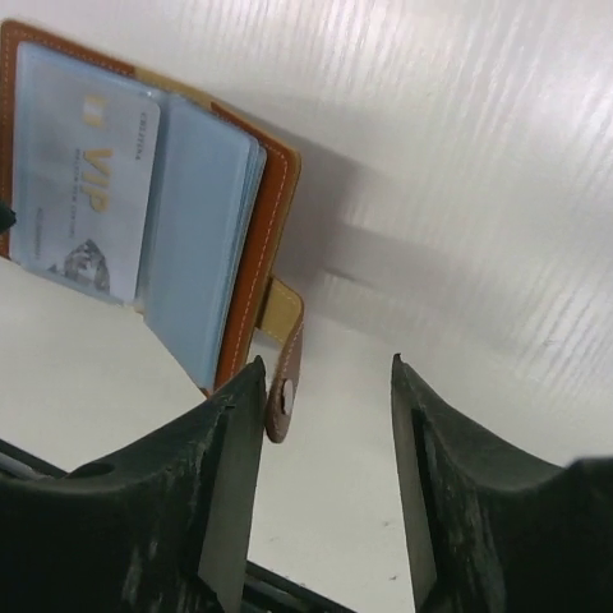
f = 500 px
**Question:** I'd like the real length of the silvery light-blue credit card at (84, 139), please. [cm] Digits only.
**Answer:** 9.1

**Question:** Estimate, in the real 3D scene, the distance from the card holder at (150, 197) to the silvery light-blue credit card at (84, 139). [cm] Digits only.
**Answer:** 3.4

